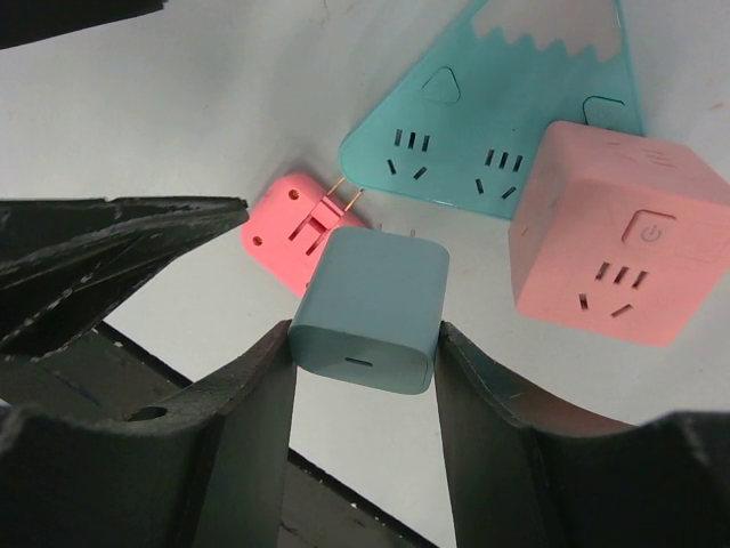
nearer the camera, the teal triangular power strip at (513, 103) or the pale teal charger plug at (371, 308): pale teal charger plug
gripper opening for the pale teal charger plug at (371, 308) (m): 0.04
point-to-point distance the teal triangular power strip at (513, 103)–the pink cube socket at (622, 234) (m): 0.07
